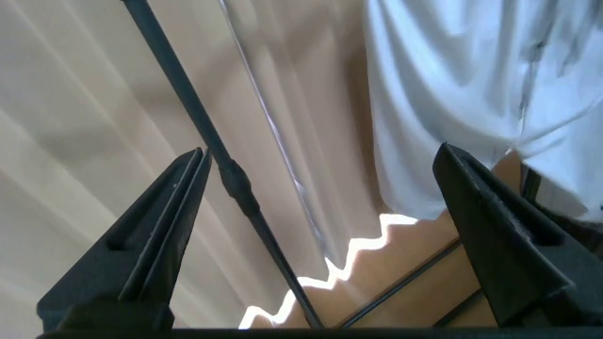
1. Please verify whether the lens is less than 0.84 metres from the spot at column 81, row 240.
yes
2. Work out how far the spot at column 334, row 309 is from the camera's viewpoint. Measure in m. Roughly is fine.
1.08 metres
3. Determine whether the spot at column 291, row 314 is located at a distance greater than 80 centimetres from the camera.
yes
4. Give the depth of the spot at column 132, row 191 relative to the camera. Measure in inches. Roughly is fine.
25 inches
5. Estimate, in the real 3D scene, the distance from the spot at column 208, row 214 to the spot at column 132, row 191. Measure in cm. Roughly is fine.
17 centimetres
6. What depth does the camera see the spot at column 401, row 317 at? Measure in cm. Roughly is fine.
101 centimetres
